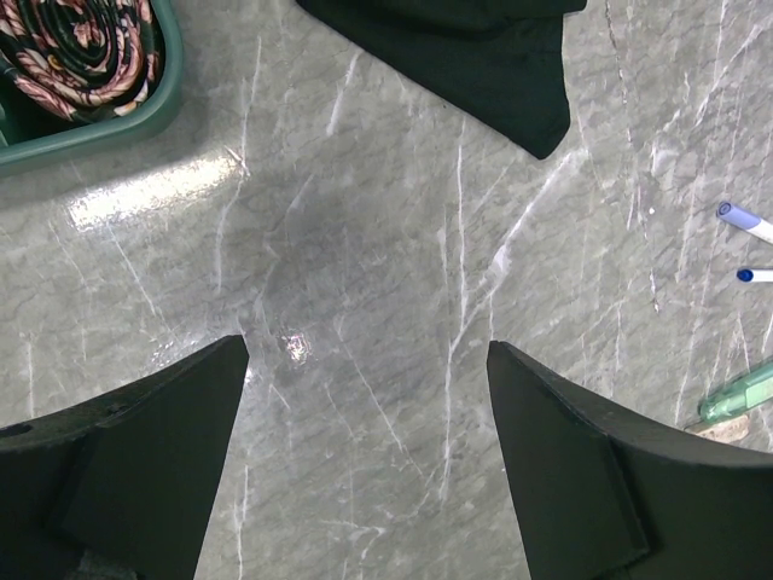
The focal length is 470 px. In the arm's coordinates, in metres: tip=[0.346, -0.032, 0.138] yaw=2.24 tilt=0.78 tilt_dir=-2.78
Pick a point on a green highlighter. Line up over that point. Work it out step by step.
Green highlighter: pixel (750, 392)
Where the gripper would land: (312, 292)
Error right in the image ≈ 0.346 m
Error up in the image ≈ -0.091 m
Image right, in the arm's axes = (cos(yaw), sin(yaw)) = (cos(2.24), sin(2.24)) = (-0.620, 0.784)
Image up, in the arm's axes = (-sin(yaw), cos(yaw)) = (-0.784, -0.620)
Move = error right × image right + error up × image up = 0.346 × (-0.620, 0.784) + (-0.091) × (-0.784, -0.620) = (-0.143, 0.328) m
Goal = tip + move = (0.346, -0.032) + (-0.143, 0.328) = (0.203, 0.296) m
Length of the move = √((-0.143)² + 0.328²) = 0.358 m
Lined up before moving (within 0.02 m)? 0.358 ≥ 0.02, so no
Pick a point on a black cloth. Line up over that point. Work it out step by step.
Black cloth: pixel (487, 54)
Where the gripper would land: (312, 292)
Error right in the image ≈ 0.096 m
Error up in the image ≈ 0.133 m
Image right, in the arm's axes = (cos(yaw), sin(yaw)) = (cos(2.24), sin(2.24)) = (-0.620, 0.784)
Image up, in the arm's axes = (-sin(yaw), cos(yaw)) = (-0.784, -0.620)
Move = error right × image right + error up × image up = 0.096 × (-0.620, 0.784) + 0.133 × (-0.784, -0.620) = (-0.164, -0.007) m
Goal = tip + move = (0.346, -0.032) + (-0.164, -0.007) = (0.182, -0.039) m
Length of the move = √((-0.164)² + (-0.007)²) = 0.164 m
Lined up before moving (within 0.02 m)? 0.164 ≥ 0.02, so no
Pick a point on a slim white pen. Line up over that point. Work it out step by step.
Slim white pen: pixel (744, 274)
Where the gripper would land: (312, 292)
Error right in the image ≈ 0.329 m
Error up in the image ≈ 0.003 m
Image right, in the arm's axes = (cos(yaw), sin(yaw)) = (cos(2.24), sin(2.24)) = (-0.620, 0.784)
Image up, in the arm's axes = (-sin(yaw), cos(yaw)) = (-0.784, -0.620)
Move = error right × image right + error up × image up = 0.329 × (-0.620, 0.784) + 0.003 × (-0.784, -0.620) = (-0.206, 0.256) m
Goal = tip + move = (0.346, -0.032) + (-0.206, 0.256) = (0.140, 0.224) m
Length of the move = √((-0.206)² + 0.256²) = 0.329 m
Lined up before moving (within 0.02 m)? 0.329 ≥ 0.02, so no
